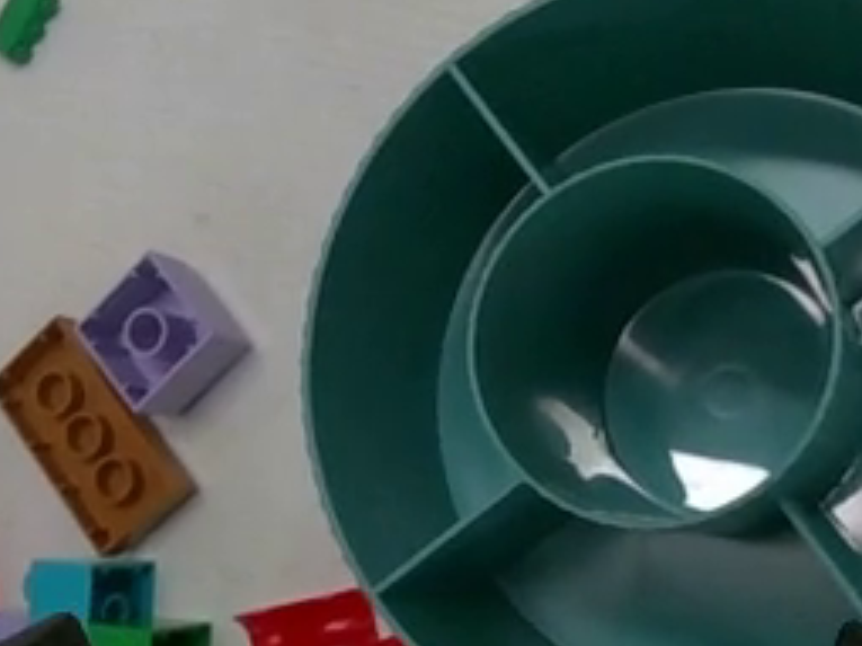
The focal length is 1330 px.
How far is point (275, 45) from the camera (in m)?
0.372
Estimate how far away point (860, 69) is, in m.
0.269
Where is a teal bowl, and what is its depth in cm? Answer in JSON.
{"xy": [718, 339], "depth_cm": 30.9}
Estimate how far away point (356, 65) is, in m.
0.365
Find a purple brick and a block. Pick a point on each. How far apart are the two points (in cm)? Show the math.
Purple brick: at (160, 333), depth ≈ 37.0 cm
Block: at (99, 451), depth ≈ 37.4 cm
Gap across the image ≈ 3.8 cm
Depth gap = 37.4 - 37.0 = 0.4 cm
Straight-line distance = √(gap across the image² + depth gap²) = √(3.8² + 0.4²) = 3.8 cm
